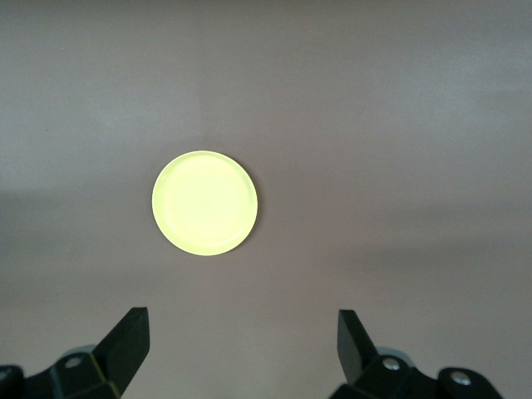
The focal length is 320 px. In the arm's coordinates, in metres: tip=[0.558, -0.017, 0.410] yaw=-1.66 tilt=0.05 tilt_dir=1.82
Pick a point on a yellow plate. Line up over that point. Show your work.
Yellow plate: pixel (204, 199)
Spot straight below the gripper: (271, 203)
Gap right in the image ≈ -0.117 m
Gap up in the image ≈ 0.010 m
Image right, in the arm's axes = (cos(yaw), sin(yaw)) = (cos(-1.66), sin(-1.66)) = (-0.089, -0.996)
Image up, in the arm's axes = (-sin(yaw), cos(yaw)) = (0.996, -0.089)
Move = gap right × image right + gap up × image up = -0.117 × (-0.089, -0.996) + 0.010 × (0.996, -0.089) = (0.020, 0.116) m
Goal = tip + move = (0.558, -0.017) + (0.020, 0.116) = (0.578, 0.099) m
Distance to move = √(0.020² + 0.116²) = 0.118 m
Lined up before the move (within 0.02 m)? 0.118 ≥ 0.02, so no
